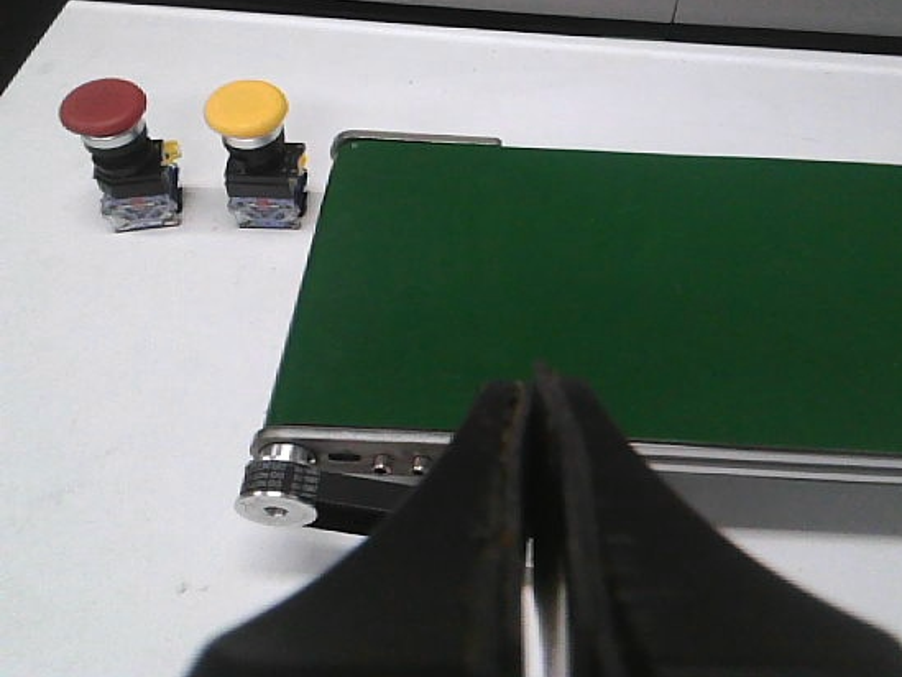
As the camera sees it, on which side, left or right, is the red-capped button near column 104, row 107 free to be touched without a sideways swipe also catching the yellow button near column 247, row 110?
Left
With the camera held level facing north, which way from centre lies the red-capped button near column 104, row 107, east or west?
West
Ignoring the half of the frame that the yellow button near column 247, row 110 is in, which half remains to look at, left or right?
Right
